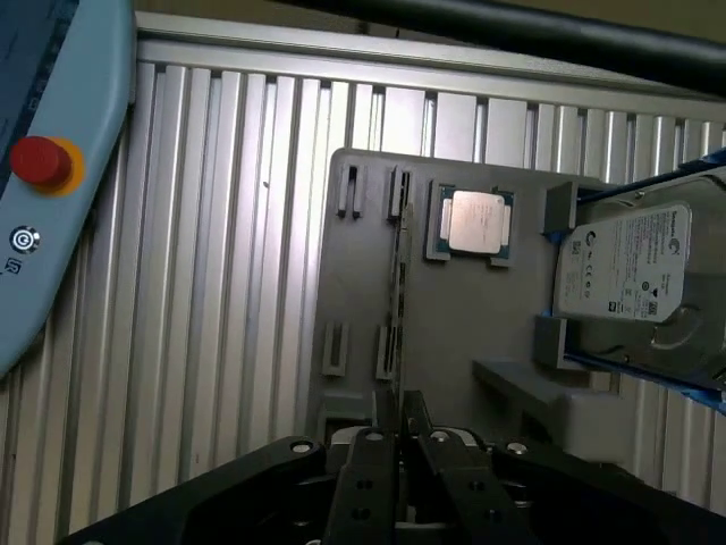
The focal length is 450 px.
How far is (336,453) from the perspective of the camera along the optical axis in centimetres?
10.9

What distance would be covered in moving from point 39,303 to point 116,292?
0.047 m

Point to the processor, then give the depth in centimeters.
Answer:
(473, 221), 31.2 centimeters

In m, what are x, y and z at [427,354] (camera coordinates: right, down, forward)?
(0.047, 0.055, 0.321)

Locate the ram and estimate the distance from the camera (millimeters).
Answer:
[397,284], 316 millimeters

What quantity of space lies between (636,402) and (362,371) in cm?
21.7

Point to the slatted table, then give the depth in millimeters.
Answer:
[228,284], 325 millimeters

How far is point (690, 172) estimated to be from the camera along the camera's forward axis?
215mm

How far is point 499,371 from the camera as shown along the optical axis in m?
0.284

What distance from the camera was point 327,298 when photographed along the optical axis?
1.046ft

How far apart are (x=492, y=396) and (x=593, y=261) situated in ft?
0.387

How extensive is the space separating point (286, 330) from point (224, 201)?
105mm

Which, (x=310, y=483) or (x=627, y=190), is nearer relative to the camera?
(x=310, y=483)

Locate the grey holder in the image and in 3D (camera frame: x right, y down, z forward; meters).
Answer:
(475, 329), at (0.083, 0.038, 0.325)

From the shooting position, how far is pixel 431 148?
0.335m

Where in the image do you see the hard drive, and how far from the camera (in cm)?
(631, 267), 24.5 cm

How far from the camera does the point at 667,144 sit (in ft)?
1.146

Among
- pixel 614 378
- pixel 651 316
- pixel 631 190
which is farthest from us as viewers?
pixel 614 378

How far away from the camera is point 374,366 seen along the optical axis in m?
0.317

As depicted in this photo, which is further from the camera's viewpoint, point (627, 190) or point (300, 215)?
point (300, 215)

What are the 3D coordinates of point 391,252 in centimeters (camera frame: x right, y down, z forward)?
(2.1, -1.8, 32.2)

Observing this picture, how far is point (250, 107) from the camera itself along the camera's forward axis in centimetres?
32.8
